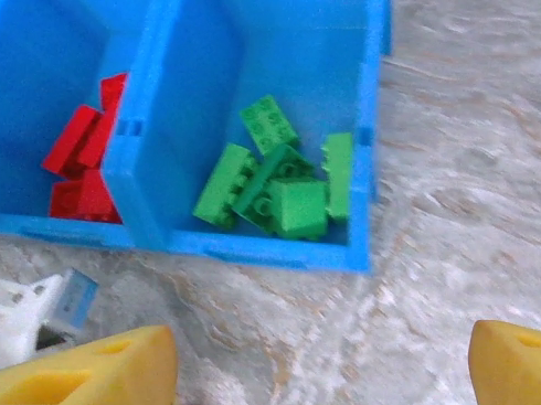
Q1. Sweeping a sheet leftward across the whole view, which ends up covered last: the glossy hollow-bottomed red brick at x=60, y=161 or the green brick at x=264, y=119?
A1. the glossy hollow-bottomed red brick

Q2. Which side of the green brick at x=264, y=119, right or left in the image, would need padding to protect it from a sideways knock against the glossy hollow-bottomed red brick at x=60, y=161?
A2. left

